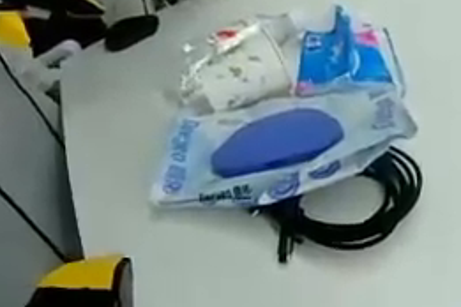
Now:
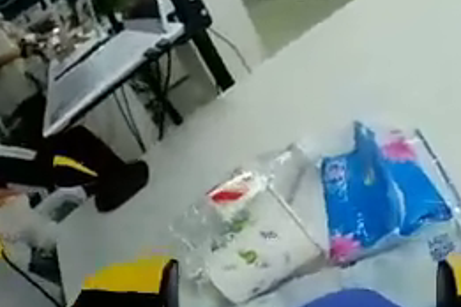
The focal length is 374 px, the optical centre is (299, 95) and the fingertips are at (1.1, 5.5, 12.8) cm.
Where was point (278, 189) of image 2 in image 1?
[270, 34]
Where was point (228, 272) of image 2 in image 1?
[217, 80]
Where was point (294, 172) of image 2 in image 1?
[282, 34]
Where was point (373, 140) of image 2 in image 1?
[349, 24]
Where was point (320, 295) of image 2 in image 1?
[279, 111]
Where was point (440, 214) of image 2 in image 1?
[384, 80]
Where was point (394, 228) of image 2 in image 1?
[347, 72]
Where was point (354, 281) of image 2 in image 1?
[307, 104]
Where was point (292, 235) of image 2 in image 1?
[272, 63]
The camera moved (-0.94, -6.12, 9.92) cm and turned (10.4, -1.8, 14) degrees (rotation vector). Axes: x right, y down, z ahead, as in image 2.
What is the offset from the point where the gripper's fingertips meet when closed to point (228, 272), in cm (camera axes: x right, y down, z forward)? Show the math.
In image 1: (217, 80)
Lens distortion: too large to triangulate
Estimated depth ~ 24.5 cm
Right of the camera ~ -5.2 cm
Down from the camera ~ 12.9 cm
Offset = (right, down, depth) - fingertips = (-5.2, 12.9, 24.5) - (1.1, 5.5, 12.8) = (-6.3, 7.4, 11.7) cm
Would closing now pinch that exact spot? no
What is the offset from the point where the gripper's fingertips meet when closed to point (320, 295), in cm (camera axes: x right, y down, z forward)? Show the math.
In image 1: (279, 111)
Lens distortion: too large to triangulate
Estimated depth ~ 23.5 cm
Right of the camera ~ 1.5 cm
Down from the camera ~ 14.1 cm
Offset = (right, down, depth) - fingertips = (1.5, 14.1, 23.5) - (1.1, 5.5, 12.8) = (0.4, 8.6, 10.7) cm
Would closing now pinch that exact spot? no
